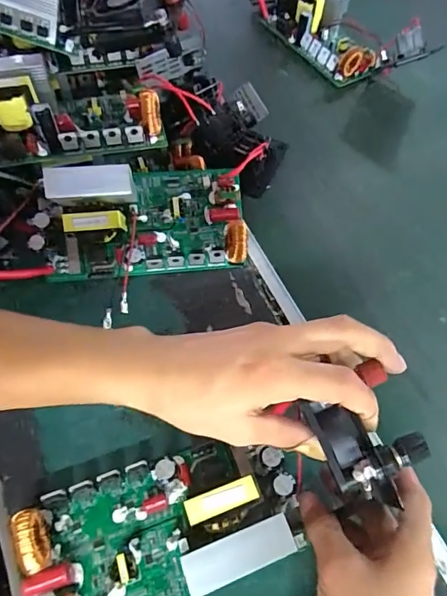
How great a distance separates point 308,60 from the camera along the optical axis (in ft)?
2.06

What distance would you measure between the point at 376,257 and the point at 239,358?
44.1 cm

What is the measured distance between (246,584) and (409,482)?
0.13 metres

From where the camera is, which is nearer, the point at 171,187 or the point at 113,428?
the point at 113,428

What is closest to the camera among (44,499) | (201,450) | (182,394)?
(182,394)

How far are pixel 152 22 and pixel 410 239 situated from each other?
420mm

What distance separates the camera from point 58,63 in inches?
19.47

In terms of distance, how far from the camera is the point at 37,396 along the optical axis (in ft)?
0.92

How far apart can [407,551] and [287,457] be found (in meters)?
0.10

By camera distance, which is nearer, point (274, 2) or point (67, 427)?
point (67, 427)

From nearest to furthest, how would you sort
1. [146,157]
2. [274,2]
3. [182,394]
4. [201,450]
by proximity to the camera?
[182,394] → [201,450] → [146,157] → [274,2]

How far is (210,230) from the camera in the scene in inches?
17.07

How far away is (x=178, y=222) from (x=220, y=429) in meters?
0.23

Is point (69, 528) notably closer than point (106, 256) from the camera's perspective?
Yes

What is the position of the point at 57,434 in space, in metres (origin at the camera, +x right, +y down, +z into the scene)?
(-0.130, 0.109, 0.360)

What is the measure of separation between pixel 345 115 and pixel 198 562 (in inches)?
21.09

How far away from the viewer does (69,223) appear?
14.85 inches

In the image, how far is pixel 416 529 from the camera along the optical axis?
256 mm

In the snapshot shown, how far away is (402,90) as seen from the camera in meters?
0.59

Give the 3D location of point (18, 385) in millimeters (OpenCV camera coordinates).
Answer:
(-124, 54, 277)

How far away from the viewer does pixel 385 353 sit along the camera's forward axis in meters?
0.26

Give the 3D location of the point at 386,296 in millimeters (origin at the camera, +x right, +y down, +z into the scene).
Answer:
(249, -1, 664)

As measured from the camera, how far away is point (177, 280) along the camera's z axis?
437 mm
